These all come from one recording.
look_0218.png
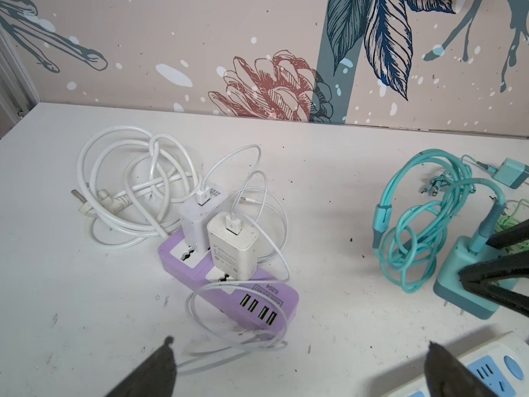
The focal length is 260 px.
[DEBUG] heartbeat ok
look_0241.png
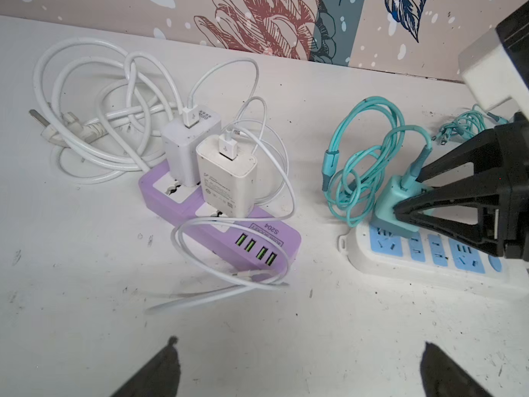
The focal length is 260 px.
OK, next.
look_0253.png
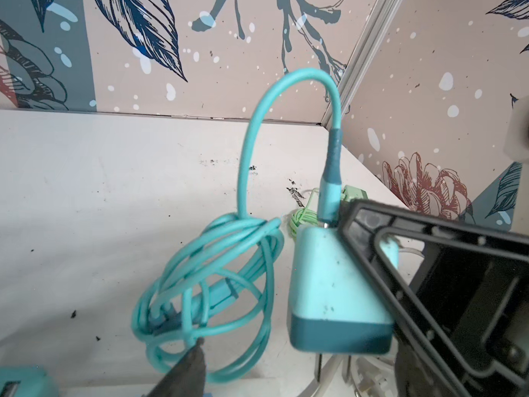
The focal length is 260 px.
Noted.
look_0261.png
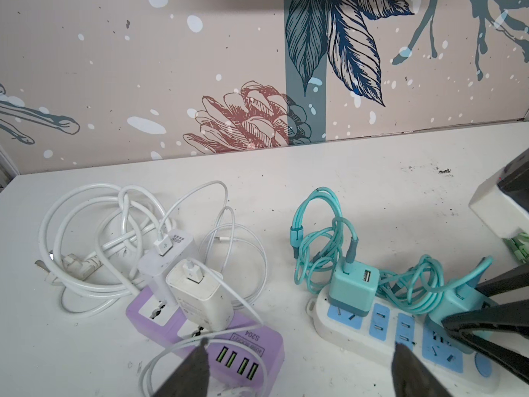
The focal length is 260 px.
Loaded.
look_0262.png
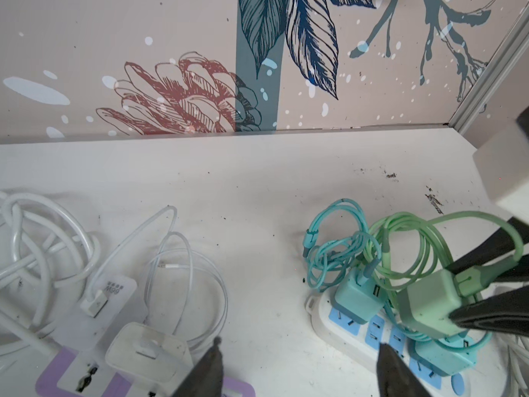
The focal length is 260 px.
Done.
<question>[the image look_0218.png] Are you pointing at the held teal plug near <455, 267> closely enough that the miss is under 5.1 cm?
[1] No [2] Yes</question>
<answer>[1]</answer>
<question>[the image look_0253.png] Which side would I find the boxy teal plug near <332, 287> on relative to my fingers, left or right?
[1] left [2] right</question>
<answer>[2]</answer>
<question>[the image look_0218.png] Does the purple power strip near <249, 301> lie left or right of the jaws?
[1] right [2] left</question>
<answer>[2]</answer>
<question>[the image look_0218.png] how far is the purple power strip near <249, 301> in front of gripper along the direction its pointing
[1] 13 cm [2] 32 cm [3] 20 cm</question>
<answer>[1]</answer>
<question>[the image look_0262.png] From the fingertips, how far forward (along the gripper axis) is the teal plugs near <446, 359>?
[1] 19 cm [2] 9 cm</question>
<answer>[2]</answer>
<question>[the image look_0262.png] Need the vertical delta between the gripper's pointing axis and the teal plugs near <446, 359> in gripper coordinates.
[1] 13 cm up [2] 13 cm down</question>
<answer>[2]</answer>
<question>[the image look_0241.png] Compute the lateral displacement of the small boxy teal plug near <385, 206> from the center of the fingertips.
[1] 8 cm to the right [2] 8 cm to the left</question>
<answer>[1]</answer>
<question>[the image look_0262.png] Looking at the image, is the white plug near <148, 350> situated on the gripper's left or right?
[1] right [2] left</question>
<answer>[2]</answer>
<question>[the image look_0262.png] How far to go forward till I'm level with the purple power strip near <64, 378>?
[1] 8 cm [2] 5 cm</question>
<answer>[2]</answer>
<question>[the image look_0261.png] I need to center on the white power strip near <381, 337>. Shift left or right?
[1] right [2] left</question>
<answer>[1]</answer>
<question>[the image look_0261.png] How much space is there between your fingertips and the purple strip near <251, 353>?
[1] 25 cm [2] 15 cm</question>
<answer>[2]</answer>
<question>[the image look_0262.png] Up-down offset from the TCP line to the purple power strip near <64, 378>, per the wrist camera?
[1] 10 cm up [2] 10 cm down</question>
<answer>[2]</answer>
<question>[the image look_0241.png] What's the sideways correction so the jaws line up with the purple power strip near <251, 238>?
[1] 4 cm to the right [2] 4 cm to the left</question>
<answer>[2]</answer>
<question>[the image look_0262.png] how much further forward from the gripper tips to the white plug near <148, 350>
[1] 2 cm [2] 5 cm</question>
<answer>[2]</answer>
